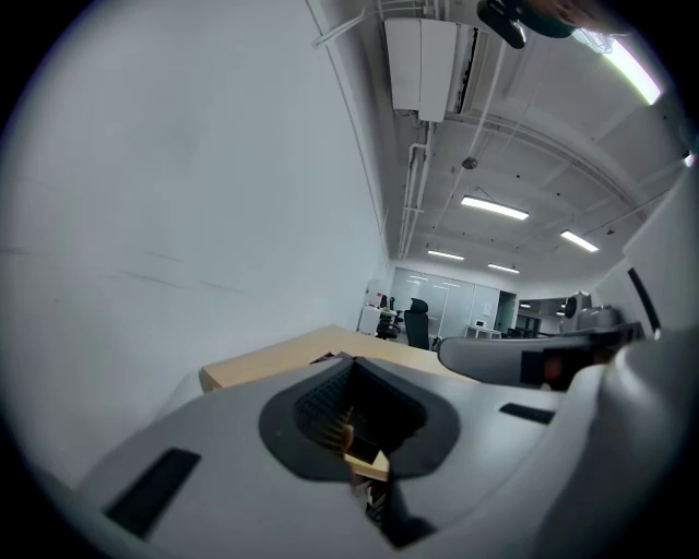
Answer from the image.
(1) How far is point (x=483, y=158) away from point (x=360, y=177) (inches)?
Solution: 91.4
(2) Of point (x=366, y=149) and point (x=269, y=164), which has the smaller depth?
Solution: point (x=269, y=164)
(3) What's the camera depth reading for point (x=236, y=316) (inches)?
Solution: 16.9
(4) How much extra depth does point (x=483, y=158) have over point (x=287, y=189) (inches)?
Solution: 50.4
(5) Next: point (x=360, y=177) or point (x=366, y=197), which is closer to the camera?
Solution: point (x=360, y=177)
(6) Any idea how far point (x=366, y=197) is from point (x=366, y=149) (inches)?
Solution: 17.4
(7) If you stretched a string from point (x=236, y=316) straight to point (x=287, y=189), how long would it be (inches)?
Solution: 18.2
